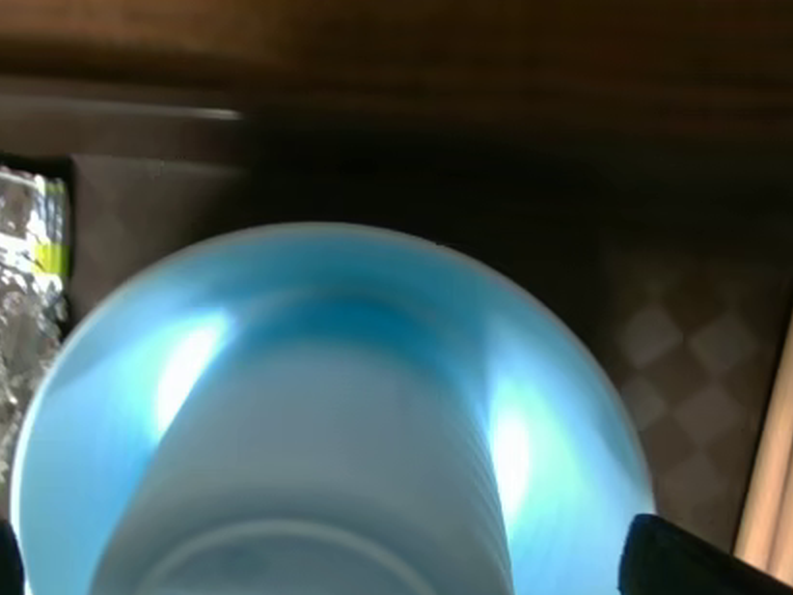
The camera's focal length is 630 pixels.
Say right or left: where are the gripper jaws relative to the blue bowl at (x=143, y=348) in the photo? Right
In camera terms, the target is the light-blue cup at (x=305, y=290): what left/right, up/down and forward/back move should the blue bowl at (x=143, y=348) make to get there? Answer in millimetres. Right by 30 mm / up by 10 mm / back by 6 mm
